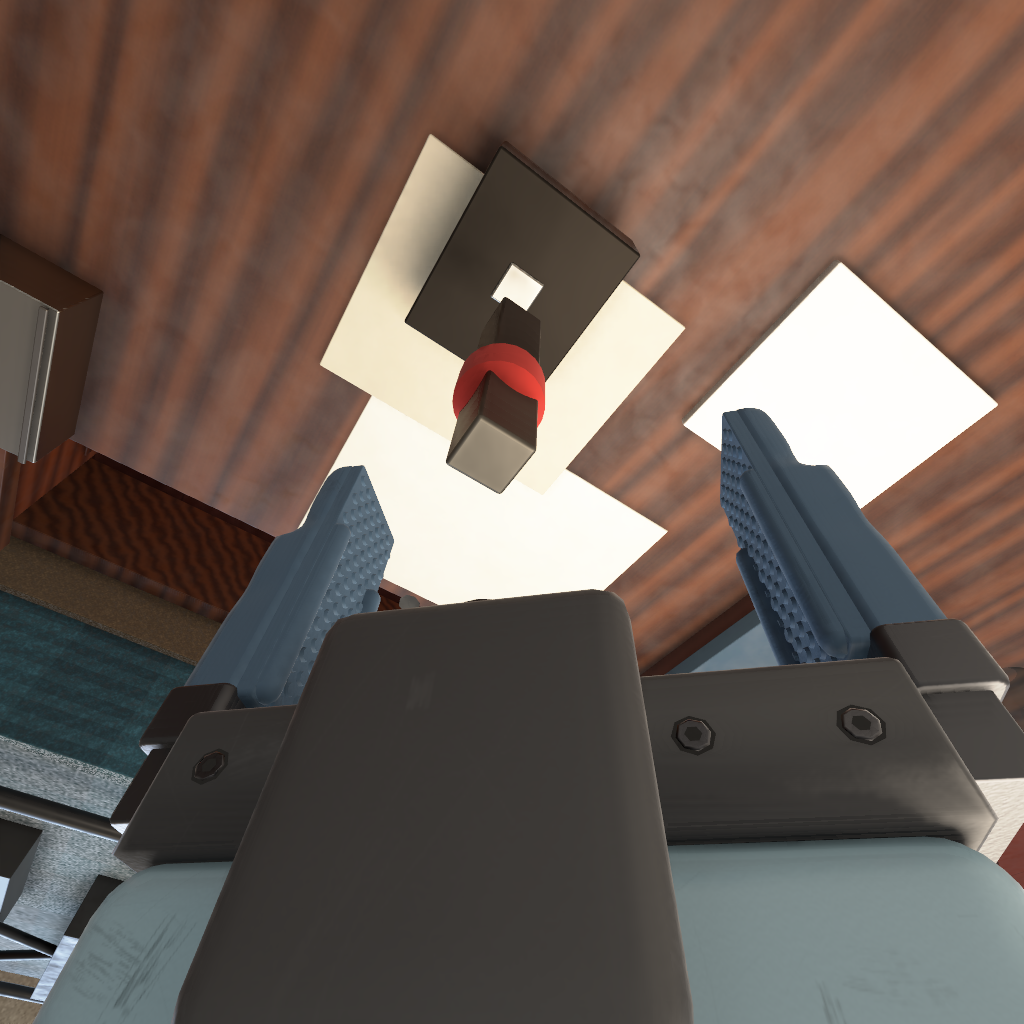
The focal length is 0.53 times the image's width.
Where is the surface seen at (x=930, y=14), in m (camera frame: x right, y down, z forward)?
(0.277, -0.329, 0.376)

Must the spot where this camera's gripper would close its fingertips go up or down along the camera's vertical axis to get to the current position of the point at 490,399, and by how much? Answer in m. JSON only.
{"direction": "up", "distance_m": 0.038}

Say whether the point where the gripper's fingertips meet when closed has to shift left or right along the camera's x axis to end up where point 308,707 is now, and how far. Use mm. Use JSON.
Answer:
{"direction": "left", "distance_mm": 27}

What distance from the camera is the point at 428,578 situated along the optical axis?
702mm

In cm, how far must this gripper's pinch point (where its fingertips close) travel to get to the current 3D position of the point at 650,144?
39.1

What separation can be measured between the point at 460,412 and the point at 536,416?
1.49 inches

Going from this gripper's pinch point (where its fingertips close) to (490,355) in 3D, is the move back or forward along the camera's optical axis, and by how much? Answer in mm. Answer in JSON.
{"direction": "forward", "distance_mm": 103}

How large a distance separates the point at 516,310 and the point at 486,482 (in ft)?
0.49

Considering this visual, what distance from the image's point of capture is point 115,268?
50.2 cm

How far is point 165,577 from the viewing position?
54.09 inches

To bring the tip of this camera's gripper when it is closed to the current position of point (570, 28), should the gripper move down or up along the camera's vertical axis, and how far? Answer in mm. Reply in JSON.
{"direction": "up", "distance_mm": 324}

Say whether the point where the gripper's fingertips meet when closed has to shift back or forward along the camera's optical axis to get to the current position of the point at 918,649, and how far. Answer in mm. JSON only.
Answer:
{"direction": "back", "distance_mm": 81}

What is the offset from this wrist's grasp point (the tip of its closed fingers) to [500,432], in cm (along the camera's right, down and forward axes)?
(-1.3, -2.3, 6.5)

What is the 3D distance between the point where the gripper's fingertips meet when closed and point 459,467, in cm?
8.2

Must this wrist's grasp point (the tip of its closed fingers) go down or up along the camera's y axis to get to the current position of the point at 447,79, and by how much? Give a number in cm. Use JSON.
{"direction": "up", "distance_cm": 30.4}

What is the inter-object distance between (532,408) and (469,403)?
0.092ft

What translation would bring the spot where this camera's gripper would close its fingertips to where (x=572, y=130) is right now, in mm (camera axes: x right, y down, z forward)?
(37, -277, 266)

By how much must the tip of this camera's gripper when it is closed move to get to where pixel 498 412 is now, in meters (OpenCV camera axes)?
(-0.014, -0.032, 0.072)

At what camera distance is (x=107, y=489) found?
4.735 feet

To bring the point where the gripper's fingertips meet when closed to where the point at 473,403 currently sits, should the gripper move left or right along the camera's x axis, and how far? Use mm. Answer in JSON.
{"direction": "left", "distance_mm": 25}
